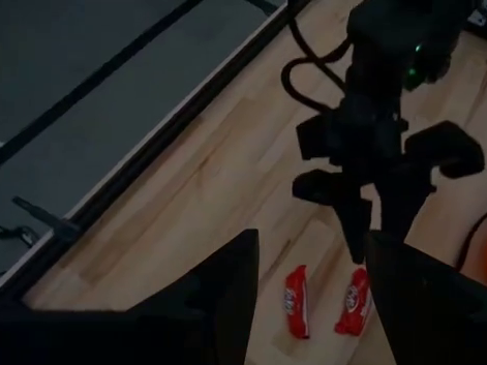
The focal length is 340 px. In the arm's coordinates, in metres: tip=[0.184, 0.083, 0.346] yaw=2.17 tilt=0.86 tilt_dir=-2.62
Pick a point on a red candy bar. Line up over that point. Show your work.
Red candy bar: pixel (296, 306)
Where the gripper would land: (271, 341)
Error right in the image: about 0.031 m
Error up in the image: about 0.043 m
Image right, in the arm's axes = (cos(yaw), sin(yaw)) = (cos(2.17), sin(2.17)) = (-0.564, 0.826)
Image up, in the arm's axes = (-sin(yaw), cos(yaw)) = (-0.826, -0.564)
Move = error right * image right + error up * image up = 0.031 * (-0.564, 0.826) + 0.043 * (-0.826, -0.564) = (-0.053, 0.001) m
Goal = tip + move = (0.184, 0.083) + (-0.053, 0.001) = (0.131, 0.084) m
Distance to move = sqrt((-0.053)^2 + 0.001^2) = 0.053 m
Lined up to begin with (within 0.02 m)? 0.053 >= 0.02, so no
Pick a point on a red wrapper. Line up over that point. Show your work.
Red wrapper: pixel (358, 303)
Where the gripper would land: (271, 341)
Error right in the image: about 0.113 m
Error up in the image: about 0.047 m
Image right, in the arm's axes = (cos(yaw), sin(yaw)) = (cos(2.17), sin(2.17)) = (-0.564, 0.826)
Image up, in the arm's axes = (-sin(yaw), cos(yaw)) = (-0.826, -0.564)
Move = error right * image right + error up * image up = 0.113 * (-0.564, 0.826) + 0.047 * (-0.826, -0.564) = (-0.103, 0.067) m
Goal = tip + move = (0.184, 0.083) + (-0.103, 0.067) = (0.081, 0.150) m
Distance to move = sqrt((-0.103)^2 + 0.067^2) = 0.123 m
Lined up to begin with (within 0.02 m)? 0.123 >= 0.02, so no
